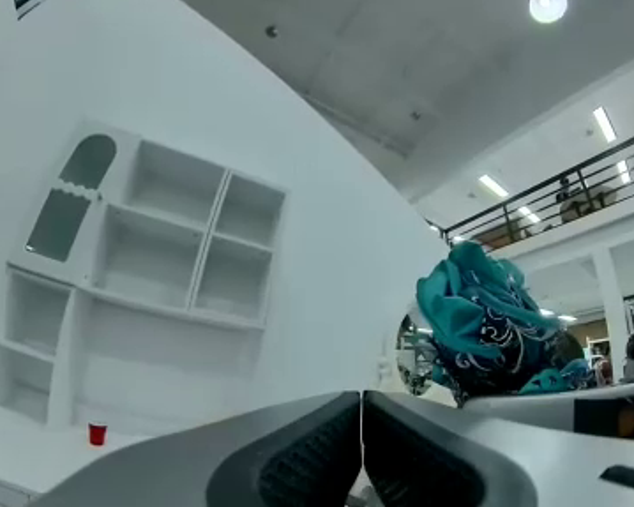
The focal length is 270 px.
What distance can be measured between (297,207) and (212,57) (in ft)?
4.42

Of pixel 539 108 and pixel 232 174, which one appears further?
pixel 539 108

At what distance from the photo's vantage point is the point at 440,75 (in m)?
4.28

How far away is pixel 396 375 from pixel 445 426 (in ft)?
5.82

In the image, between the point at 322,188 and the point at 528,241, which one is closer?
the point at 322,188

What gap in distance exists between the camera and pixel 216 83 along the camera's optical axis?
5.493ft

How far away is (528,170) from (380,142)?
3.56m

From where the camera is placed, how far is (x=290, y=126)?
1.87 meters

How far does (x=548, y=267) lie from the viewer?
130.25 inches

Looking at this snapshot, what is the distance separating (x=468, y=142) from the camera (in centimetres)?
475.1

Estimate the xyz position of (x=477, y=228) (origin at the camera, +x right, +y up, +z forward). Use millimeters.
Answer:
(3126, 518, 4621)

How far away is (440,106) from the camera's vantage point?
4913mm

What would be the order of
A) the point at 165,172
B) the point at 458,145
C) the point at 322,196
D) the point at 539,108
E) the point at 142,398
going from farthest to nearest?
the point at 458,145 → the point at 539,108 → the point at 322,196 → the point at 165,172 → the point at 142,398

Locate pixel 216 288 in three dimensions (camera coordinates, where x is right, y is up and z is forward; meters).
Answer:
(-0.513, -0.175, 1.336)

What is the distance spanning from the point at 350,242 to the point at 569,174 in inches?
174.11

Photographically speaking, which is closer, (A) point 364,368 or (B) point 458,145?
(A) point 364,368

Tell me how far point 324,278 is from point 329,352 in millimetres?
450

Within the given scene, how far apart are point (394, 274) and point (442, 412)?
1.93 metres

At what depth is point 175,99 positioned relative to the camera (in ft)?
4.93

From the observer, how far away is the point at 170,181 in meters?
1.37

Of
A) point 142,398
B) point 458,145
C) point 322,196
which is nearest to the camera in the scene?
point 142,398

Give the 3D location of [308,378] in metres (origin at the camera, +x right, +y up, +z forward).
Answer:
(-0.063, -0.695, 1.401)

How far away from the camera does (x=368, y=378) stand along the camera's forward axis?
1.56m
